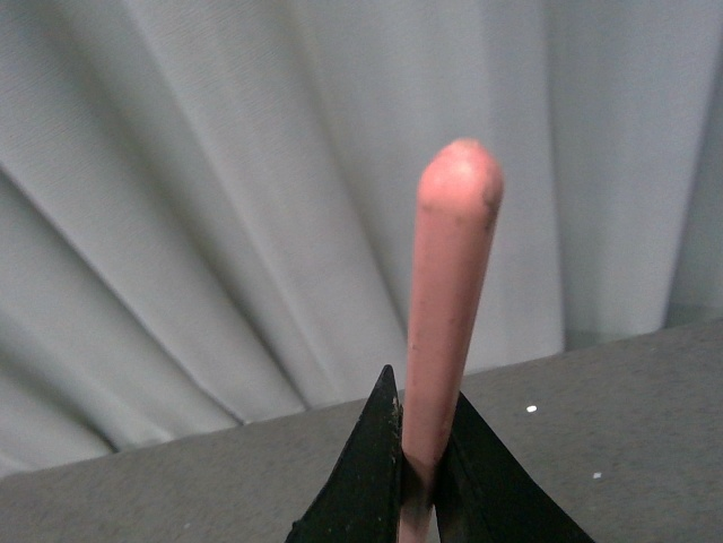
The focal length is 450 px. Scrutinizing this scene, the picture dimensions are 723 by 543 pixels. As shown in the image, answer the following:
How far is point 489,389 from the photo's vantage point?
0.49m

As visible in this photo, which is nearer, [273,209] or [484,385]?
[273,209]

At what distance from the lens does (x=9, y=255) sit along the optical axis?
357 mm

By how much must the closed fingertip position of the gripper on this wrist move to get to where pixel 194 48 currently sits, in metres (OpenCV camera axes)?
(-0.104, -0.155, 0.158)

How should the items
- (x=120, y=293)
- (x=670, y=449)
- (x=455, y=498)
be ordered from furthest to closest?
1. (x=670, y=449)
2. (x=120, y=293)
3. (x=455, y=498)

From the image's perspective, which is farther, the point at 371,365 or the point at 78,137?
the point at 371,365

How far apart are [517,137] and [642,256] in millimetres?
202

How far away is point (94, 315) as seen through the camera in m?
0.41

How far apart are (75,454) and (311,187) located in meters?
0.51

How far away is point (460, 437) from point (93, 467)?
0.66 meters

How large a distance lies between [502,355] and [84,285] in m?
0.42

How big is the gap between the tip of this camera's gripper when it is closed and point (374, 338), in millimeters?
353

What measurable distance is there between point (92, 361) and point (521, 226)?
43.3cm

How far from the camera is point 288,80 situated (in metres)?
0.29

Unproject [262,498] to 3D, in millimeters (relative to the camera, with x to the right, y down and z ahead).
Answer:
(-106, 238, 481)

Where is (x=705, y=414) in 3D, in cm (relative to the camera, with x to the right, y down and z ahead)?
(32.0, 12.8, 41.5)

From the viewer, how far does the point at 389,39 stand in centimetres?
28.7

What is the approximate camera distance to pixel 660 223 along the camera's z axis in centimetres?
39.6

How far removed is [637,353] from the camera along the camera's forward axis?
0.47m

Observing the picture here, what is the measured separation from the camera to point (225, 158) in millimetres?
301

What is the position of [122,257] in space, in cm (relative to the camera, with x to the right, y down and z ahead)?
(-18.5, -1.5, 34.6)

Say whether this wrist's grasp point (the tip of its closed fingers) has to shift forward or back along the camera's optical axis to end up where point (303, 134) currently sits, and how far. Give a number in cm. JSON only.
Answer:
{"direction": "forward", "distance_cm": 20.8}

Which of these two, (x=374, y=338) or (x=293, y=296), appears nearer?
(x=293, y=296)

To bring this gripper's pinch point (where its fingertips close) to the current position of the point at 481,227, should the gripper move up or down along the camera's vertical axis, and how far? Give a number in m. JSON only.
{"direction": "up", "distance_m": 0.028}

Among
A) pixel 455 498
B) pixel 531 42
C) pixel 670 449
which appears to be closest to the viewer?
pixel 455 498

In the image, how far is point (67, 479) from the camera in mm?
573

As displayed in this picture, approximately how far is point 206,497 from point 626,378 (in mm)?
471
